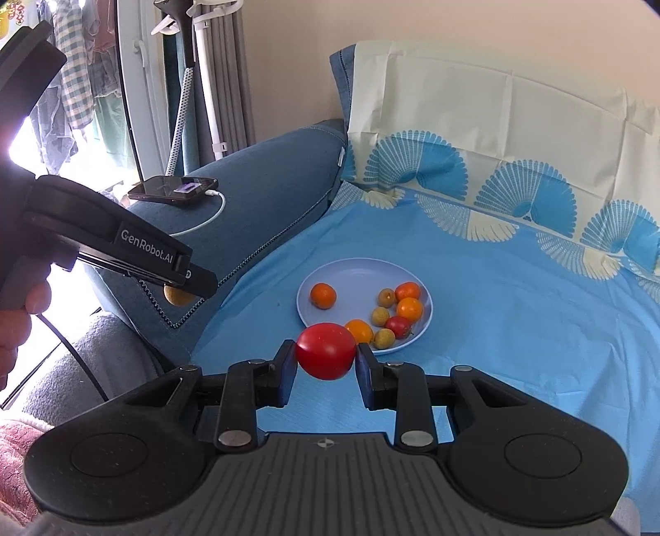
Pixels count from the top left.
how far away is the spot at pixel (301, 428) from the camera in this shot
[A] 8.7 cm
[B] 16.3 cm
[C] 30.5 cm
C

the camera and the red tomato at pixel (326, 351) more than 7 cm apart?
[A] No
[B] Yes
B

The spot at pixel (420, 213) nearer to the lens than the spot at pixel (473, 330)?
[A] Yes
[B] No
B

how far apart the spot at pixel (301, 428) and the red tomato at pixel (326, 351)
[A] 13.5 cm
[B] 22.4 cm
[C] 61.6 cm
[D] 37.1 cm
B

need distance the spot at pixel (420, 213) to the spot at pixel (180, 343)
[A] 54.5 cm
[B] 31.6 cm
A

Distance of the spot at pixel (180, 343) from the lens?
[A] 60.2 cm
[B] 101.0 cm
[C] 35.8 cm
C

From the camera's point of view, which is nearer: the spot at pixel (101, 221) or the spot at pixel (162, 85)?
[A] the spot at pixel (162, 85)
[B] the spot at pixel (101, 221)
B

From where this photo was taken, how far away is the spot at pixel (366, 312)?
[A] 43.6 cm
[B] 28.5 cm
A

